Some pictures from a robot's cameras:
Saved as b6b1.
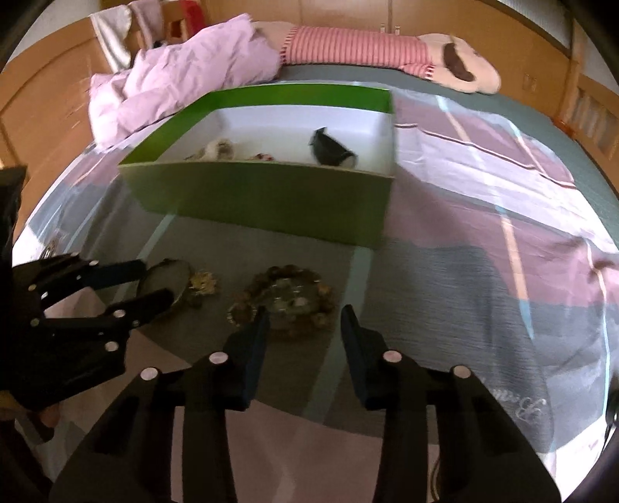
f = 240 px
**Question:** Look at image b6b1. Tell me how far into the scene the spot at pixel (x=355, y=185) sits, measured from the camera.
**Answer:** In camera coordinates, the spot at pixel (x=355, y=185) has a depth of 141 millimetres.

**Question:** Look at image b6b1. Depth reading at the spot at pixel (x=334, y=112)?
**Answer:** The distance from the camera to the spot at pixel (x=334, y=112) is 281 millimetres.

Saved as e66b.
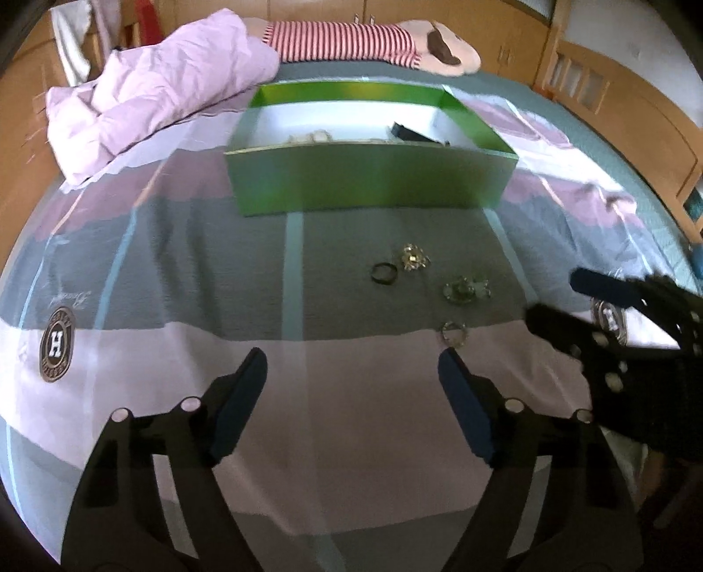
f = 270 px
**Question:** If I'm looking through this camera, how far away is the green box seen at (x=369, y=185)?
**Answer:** The photo places the green box seen at (x=369, y=185) at a depth of 228 millimetres.

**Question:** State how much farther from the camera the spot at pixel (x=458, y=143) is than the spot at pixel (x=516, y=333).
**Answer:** In this image, the spot at pixel (x=458, y=143) is behind the spot at pixel (x=516, y=333) by roughly 126 millimetres.

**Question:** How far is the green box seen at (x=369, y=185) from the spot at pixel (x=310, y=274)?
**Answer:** The actual distance between the green box seen at (x=369, y=185) and the spot at pixel (x=310, y=274) is close to 94 millimetres.

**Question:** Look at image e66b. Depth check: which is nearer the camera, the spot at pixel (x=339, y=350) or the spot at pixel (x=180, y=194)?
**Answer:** In the depth comparison of the spot at pixel (x=339, y=350) and the spot at pixel (x=180, y=194), the closer one is the spot at pixel (x=339, y=350).

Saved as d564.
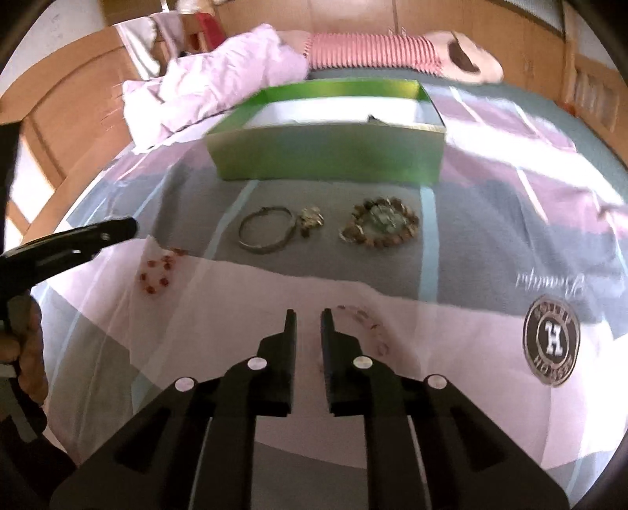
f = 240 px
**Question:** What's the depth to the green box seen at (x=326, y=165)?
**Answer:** Along the camera's viewing axis, the green box seen at (x=326, y=165) is 248 millimetres out.

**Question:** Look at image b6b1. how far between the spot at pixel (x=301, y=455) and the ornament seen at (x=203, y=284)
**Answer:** Going straight from the spot at pixel (x=301, y=455) to the ornament seen at (x=203, y=284) covers 139 millimetres.

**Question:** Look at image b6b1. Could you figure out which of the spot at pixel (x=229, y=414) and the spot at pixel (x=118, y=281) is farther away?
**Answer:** Of the spot at pixel (x=229, y=414) and the spot at pixel (x=118, y=281), the camera is farther from the spot at pixel (x=118, y=281).

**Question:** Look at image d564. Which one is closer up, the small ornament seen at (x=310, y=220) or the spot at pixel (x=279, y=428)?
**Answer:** Depth-wise, of the small ornament seen at (x=310, y=220) and the spot at pixel (x=279, y=428), the nearer is the spot at pixel (x=279, y=428).

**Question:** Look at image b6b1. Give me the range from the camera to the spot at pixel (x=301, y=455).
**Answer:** The distance from the camera to the spot at pixel (x=301, y=455) is 106 millimetres.

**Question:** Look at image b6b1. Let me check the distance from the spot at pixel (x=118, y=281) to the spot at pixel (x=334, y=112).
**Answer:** In the real scene, the spot at pixel (x=118, y=281) and the spot at pixel (x=334, y=112) are separated by 314 millimetres, point to point.

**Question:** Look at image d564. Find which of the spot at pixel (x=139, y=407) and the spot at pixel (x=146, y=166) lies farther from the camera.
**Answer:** Of the two, the spot at pixel (x=139, y=407) and the spot at pixel (x=146, y=166), the farther is the spot at pixel (x=146, y=166).

